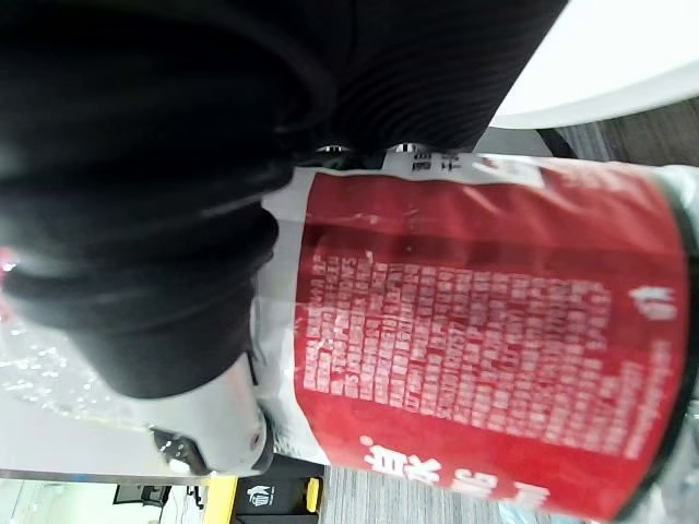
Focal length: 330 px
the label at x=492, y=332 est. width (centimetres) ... 8
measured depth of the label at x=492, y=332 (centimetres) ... 7
